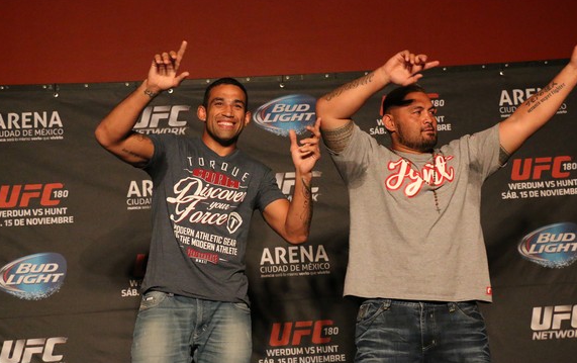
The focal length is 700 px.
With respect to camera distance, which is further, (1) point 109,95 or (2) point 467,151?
(1) point 109,95

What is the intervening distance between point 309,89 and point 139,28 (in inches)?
36.5

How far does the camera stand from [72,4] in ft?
11.8

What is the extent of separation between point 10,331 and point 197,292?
138 centimetres

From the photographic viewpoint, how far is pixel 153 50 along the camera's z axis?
11.8 ft

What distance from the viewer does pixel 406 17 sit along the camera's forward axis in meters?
3.75

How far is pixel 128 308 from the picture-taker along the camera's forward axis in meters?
3.34

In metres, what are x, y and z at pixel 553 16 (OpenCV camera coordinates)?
(1.43, -0.89, 3.81)

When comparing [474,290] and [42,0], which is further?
[42,0]

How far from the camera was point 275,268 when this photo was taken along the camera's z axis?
343cm

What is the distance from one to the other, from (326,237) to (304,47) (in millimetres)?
1005

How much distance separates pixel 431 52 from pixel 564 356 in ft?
5.49

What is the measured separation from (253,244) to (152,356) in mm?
1220

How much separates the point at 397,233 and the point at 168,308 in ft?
2.67

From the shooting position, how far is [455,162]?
2.55 metres

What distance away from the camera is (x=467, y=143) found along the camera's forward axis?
2617 millimetres

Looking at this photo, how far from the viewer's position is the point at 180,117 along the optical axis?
3525 millimetres

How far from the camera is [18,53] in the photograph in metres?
3.55

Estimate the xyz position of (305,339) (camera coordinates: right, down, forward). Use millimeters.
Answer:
(83, 764, 3405)

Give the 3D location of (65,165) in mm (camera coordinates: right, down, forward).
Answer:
(-1096, -79, 3444)

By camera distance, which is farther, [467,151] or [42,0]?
[42,0]
